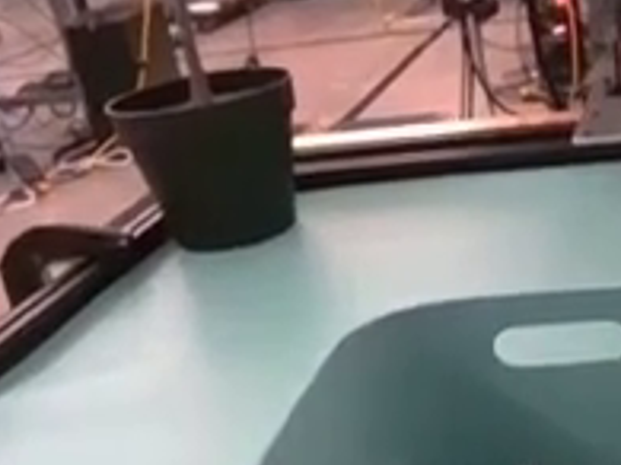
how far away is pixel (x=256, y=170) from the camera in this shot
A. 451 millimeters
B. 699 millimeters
B
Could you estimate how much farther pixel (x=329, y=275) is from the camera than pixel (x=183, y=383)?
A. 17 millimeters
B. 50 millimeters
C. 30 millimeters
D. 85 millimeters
D
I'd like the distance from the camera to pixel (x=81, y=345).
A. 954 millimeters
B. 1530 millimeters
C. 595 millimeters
C
